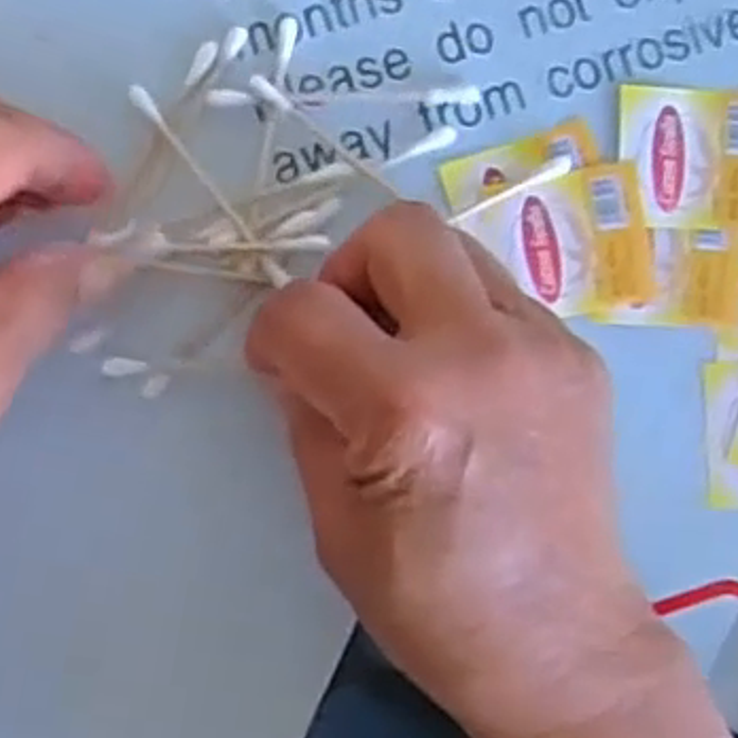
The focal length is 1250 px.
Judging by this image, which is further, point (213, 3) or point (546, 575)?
point (213, 3)

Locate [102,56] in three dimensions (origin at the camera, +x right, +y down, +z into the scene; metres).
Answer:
(-0.072, -0.085, 0.340)

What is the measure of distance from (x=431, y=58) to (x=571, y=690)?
17.1cm

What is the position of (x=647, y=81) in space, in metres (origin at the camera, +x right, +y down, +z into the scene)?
(0.078, -0.080, 0.340)

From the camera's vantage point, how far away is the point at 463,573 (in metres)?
0.273

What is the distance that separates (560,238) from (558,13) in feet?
0.209

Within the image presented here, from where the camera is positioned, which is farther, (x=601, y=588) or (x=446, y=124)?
(x=446, y=124)

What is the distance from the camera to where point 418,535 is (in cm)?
27.2

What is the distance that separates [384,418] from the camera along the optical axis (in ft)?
0.876

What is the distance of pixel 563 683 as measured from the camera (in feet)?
0.910

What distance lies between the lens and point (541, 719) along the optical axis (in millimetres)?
275

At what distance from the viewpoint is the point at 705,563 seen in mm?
341

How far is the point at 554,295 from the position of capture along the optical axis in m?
0.340

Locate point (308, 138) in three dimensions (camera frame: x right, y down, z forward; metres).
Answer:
(-0.017, -0.063, 0.342)

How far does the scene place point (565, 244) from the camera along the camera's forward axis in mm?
339

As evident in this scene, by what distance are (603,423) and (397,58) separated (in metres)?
0.119

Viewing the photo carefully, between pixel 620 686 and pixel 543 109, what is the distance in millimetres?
154

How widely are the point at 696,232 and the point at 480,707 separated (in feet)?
0.468

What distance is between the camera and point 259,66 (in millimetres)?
342

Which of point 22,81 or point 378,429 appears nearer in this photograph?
point 378,429

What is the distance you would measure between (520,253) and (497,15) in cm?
6.7
